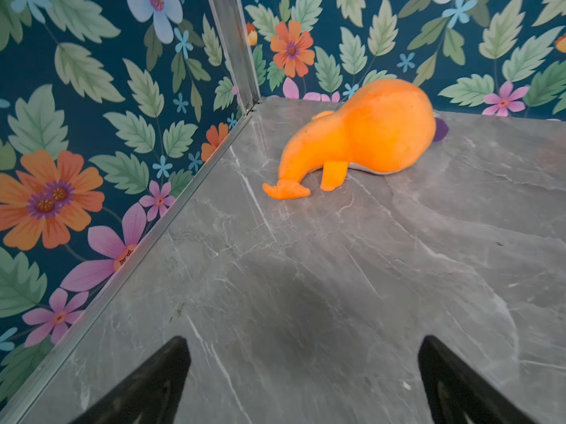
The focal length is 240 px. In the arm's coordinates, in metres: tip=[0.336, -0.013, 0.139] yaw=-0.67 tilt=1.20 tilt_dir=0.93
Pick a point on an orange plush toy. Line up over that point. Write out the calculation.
Orange plush toy: pixel (365, 135)
Spot straight below the gripper: (318, 394)
Error right in the picture ≈ 0.064 m
Error up in the picture ≈ 0.225 m
Picture right, in the arm's axes = (cos(yaw), sin(yaw)) = (cos(-0.67), sin(-0.67)) = (0.784, -0.621)
Picture up, in the arm's axes = (-sin(yaw), cos(yaw)) = (0.621, 0.784)
Move = error right × picture right + error up × picture up = 0.064 × (0.784, -0.621) + 0.225 × (0.621, 0.784) = (0.190, 0.137) m
New position = tip + move = (0.336, -0.013) + (0.190, 0.137) = (0.526, 0.124) m
Length of the move = √(0.190² + 0.137²) = 0.234 m
Lined up to begin with (within 0.02 m)? 0.234 ≥ 0.02, so no
